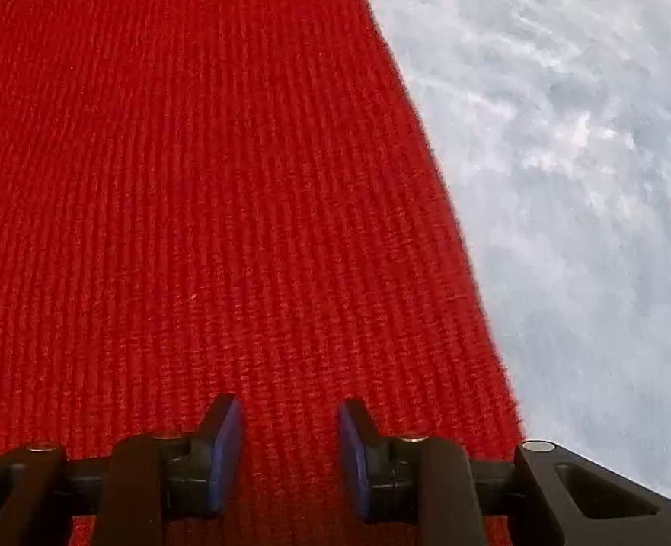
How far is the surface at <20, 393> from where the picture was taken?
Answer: about 17.6 cm
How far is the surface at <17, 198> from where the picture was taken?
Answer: about 21.5 cm
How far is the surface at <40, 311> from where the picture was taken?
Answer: about 19.2 cm
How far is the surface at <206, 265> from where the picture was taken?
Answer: about 20.2 cm
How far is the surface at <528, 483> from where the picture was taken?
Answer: about 8.2 cm
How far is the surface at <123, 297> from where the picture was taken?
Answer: about 19.6 cm
